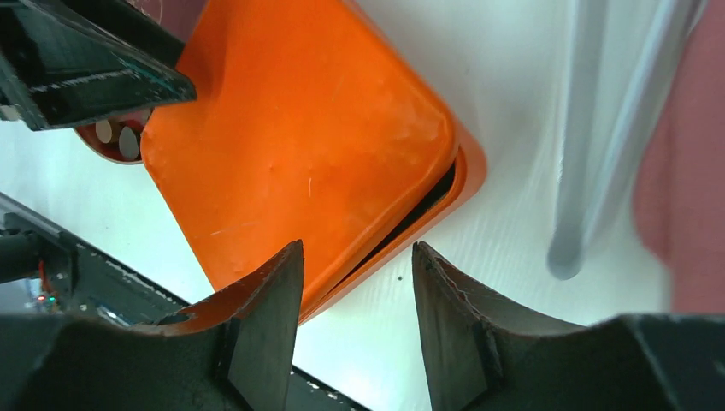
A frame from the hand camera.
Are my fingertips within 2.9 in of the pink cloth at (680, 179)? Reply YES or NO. NO
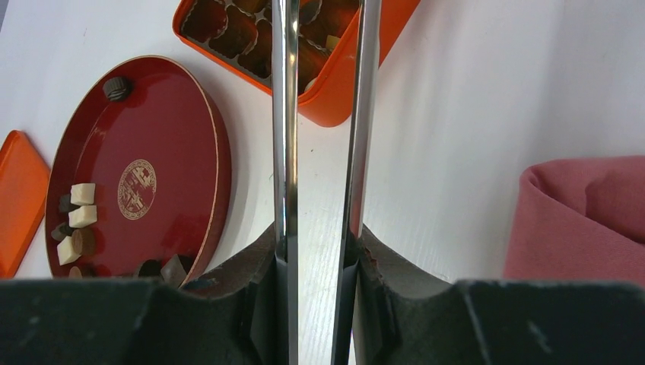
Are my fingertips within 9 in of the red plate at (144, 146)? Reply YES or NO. NO
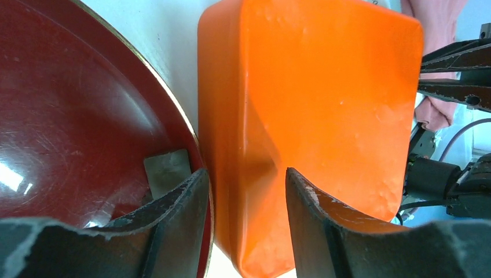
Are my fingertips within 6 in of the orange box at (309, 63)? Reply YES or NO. YES
